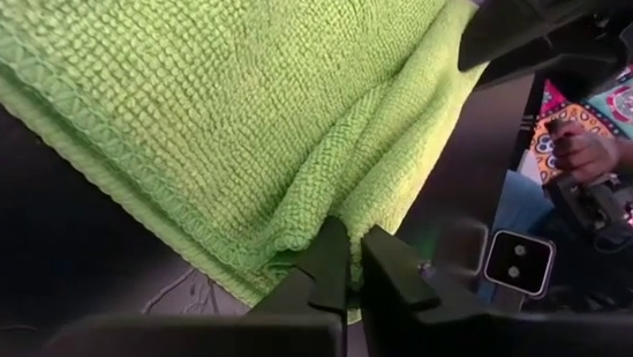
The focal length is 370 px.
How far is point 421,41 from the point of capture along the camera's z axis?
14.5 cm

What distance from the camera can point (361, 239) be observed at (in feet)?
0.296

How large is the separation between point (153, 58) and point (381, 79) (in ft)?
0.267

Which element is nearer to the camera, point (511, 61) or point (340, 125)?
point (340, 125)

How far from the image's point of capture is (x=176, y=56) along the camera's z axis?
7.9 cm

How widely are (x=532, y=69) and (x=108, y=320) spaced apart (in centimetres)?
20.7

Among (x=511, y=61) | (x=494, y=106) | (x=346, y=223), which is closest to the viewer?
(x=346, y=223)

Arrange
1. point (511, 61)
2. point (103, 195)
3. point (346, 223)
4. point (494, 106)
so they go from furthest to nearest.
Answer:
point (494, 106) → point (511, 61) → point (346, 223) → point (103, 195)

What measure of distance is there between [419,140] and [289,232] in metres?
0.055

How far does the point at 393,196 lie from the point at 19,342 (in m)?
0.090

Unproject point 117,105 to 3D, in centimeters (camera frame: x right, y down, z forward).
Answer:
(-3.9, -1.4, 7.2)

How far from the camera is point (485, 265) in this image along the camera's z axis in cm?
31.8

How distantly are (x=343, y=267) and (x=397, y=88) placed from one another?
0.260ft

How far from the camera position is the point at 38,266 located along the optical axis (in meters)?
0.068

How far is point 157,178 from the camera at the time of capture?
0.081 m

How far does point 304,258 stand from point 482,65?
0.472 ft

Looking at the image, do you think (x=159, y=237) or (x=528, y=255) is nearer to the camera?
(x=159, y=237)

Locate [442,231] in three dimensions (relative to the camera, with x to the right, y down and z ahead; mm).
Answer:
(76, 32, 227)

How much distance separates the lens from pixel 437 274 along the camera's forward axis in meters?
0.071

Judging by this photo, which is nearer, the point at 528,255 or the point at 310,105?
the point at 310,105

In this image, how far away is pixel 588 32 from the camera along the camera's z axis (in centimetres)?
18.3

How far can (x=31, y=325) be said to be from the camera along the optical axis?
69 millimetres

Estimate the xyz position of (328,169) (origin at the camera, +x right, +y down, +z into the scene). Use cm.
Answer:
(0.3, -0.3, 11.1)
